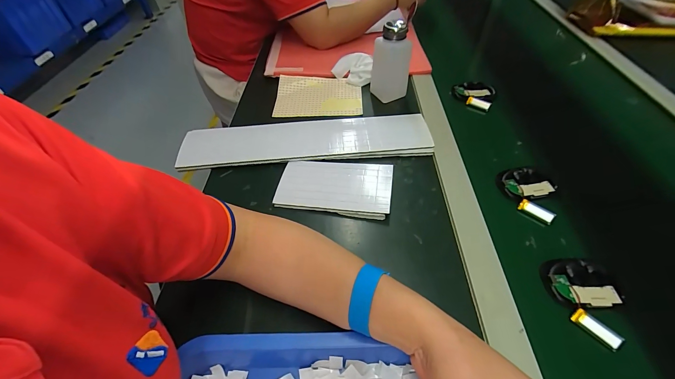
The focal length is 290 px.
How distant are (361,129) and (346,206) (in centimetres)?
17.2

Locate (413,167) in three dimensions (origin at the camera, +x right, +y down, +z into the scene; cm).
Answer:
(11.8, -3.4, 44.7)

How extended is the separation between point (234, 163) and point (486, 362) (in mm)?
399

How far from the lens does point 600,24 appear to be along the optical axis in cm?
72.7

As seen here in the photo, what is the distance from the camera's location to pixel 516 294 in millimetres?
347

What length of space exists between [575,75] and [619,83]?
0.11m

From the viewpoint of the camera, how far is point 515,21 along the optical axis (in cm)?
107.0

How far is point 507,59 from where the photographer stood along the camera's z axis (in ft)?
3.33

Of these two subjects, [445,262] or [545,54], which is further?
[545,54]

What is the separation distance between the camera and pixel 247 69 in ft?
2.56

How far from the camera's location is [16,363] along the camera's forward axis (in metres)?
0.12

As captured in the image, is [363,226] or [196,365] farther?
[363,226]

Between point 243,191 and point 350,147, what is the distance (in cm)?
17.9

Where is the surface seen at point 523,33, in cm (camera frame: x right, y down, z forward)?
(64.8, -54.4, 100.5)

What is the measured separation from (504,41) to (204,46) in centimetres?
103.2

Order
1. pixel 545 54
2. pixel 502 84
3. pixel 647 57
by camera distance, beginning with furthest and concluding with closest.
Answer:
pixel 647 57 → pixel 502 84 → pixel 545 54

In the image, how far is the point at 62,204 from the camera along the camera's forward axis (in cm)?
15.4

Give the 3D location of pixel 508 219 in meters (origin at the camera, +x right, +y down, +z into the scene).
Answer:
(0.235, 0.042, 0.396)

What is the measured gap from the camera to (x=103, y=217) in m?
0.17

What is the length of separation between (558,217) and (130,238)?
47.5cm

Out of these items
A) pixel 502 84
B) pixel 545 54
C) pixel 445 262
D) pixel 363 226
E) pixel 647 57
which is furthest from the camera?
pixel 647 57

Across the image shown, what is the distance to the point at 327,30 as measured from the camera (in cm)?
69.4
